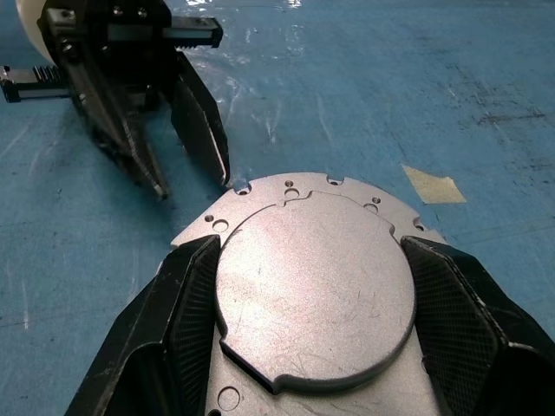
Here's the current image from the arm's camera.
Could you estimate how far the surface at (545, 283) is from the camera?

14.7 centimeters

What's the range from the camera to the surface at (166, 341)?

6.2 centimeters

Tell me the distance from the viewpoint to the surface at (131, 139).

12.7 centimeters

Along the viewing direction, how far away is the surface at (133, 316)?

6.7 centimeters

